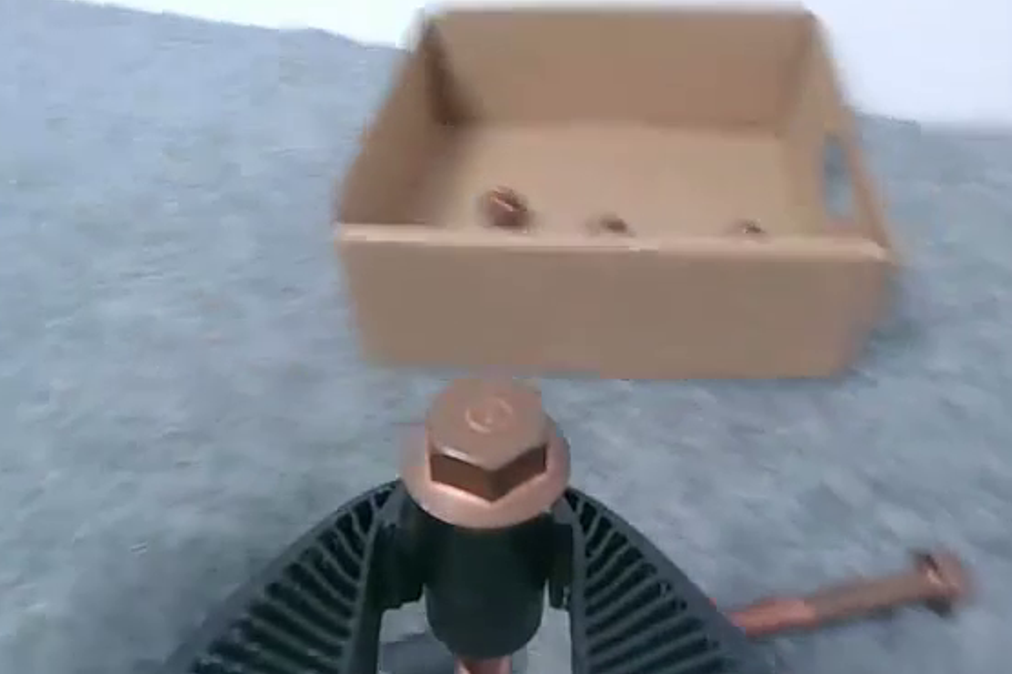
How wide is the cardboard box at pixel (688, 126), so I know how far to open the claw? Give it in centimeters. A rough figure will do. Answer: Somewhere near 20 centimetres.
